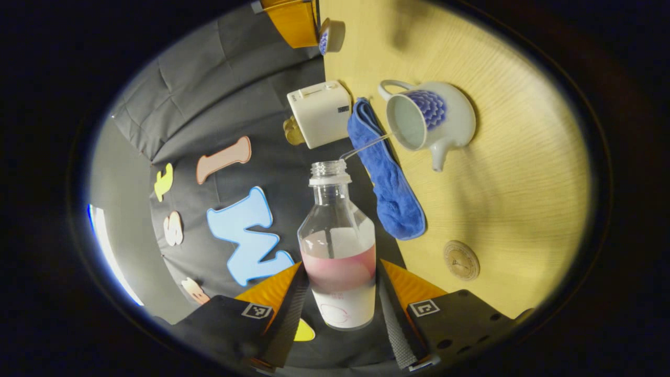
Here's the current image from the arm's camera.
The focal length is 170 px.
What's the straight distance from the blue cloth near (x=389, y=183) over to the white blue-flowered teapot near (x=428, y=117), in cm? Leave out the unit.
25.0
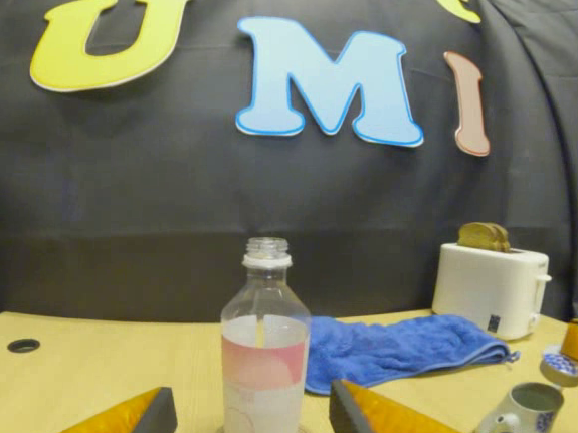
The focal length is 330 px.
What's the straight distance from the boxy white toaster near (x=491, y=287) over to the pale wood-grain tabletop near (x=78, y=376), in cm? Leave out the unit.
64.6
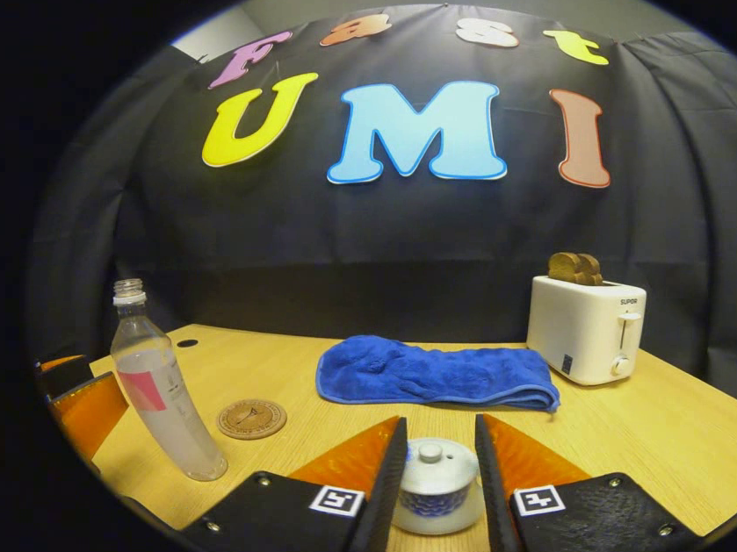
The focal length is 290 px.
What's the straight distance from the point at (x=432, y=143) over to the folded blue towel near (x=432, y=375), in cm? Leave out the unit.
52.8
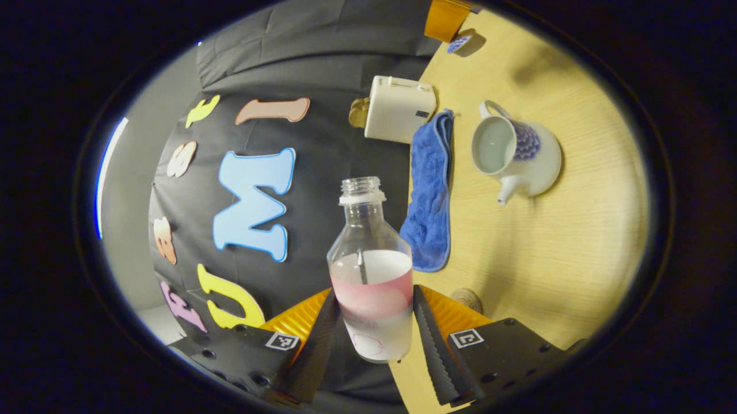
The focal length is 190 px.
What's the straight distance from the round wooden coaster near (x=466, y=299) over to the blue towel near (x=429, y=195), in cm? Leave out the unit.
22.4
